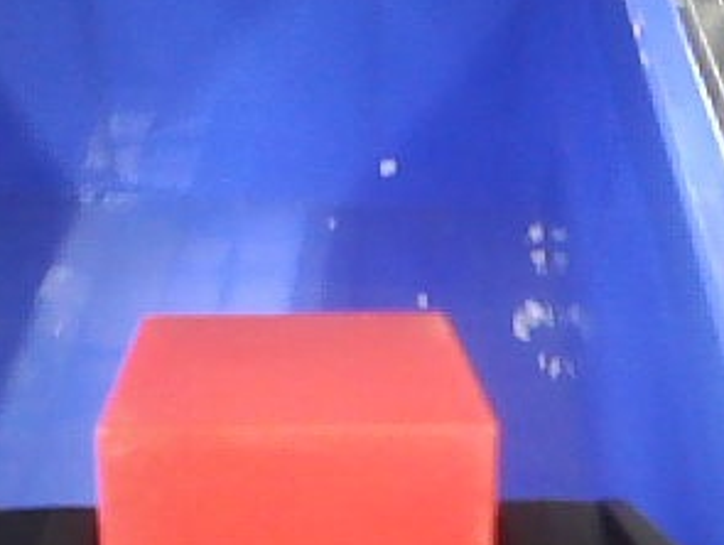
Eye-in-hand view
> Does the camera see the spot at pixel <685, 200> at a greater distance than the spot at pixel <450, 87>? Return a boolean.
False
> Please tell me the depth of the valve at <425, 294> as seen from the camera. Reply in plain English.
This photo doesn't show any valve.
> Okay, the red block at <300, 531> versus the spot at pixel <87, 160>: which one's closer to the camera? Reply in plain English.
The red block at <300, 531> is nearer the lens.
